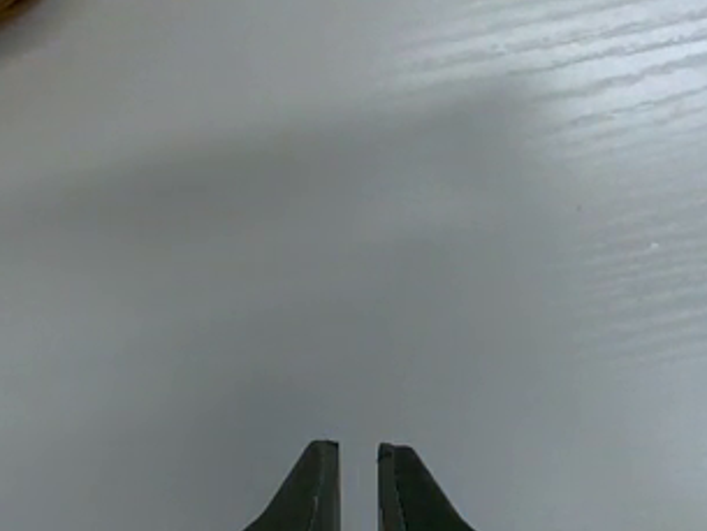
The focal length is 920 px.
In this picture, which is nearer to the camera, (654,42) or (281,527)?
(281,527)

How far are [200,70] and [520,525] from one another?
155mm

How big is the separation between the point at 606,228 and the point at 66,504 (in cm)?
17.9

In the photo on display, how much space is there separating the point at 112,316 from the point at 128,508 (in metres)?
0.06

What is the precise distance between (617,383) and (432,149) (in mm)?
81

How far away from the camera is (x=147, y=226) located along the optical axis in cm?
25.9

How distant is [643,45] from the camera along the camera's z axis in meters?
0.23

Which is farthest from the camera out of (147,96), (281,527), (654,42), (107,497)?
(107,497)

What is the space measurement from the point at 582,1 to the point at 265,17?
0.08 meters

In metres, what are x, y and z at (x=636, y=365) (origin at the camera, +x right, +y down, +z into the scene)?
(0.077, 0.027, 0.245)

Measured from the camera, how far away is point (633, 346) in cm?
24.5

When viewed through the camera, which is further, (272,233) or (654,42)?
(272,233)

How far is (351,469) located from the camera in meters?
0.26

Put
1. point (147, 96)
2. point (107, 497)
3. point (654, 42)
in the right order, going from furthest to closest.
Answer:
point (107, 497), point (147, 96), point (654, 42)

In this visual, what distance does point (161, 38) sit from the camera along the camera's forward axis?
251 millimetres

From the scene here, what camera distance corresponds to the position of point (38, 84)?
0.26 metres

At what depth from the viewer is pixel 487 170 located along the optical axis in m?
0.24

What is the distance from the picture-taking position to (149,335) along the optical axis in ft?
0.87

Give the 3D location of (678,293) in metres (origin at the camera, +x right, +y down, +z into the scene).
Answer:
(0.086, 0.007, 0.241)

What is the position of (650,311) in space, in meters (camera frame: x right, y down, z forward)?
(0.080, 0.012, 0.243)

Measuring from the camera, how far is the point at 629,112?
0.775ft

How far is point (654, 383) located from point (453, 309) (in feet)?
0.19
